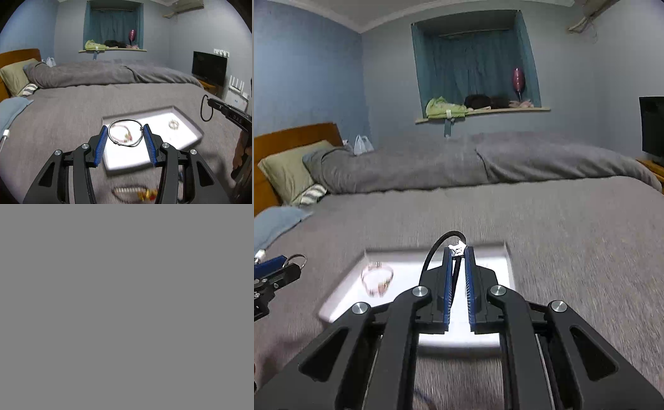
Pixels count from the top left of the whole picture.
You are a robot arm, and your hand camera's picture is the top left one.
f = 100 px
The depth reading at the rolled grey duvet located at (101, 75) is 71.5 centimeters.
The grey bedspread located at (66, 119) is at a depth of 33.9 centimeters.
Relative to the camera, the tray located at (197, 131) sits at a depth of 24.6 centimeters.
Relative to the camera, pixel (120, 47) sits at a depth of 208.7 centimeters.
